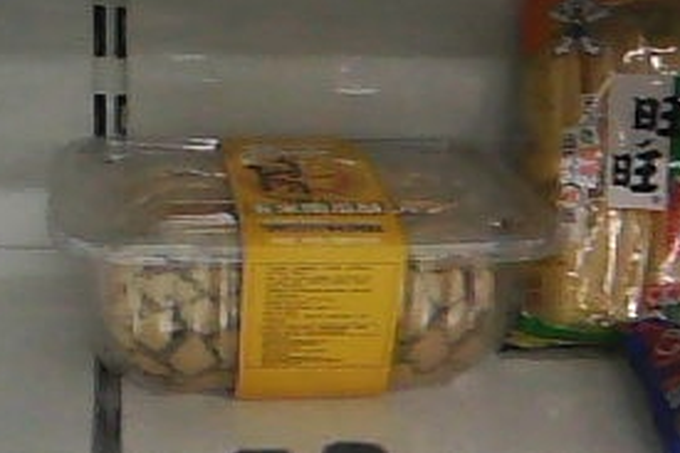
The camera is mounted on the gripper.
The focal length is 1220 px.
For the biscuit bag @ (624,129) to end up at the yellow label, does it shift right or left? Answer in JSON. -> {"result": "left"}
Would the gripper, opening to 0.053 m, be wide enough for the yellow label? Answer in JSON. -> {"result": false}
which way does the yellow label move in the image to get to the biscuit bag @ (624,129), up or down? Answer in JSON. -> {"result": "up"}
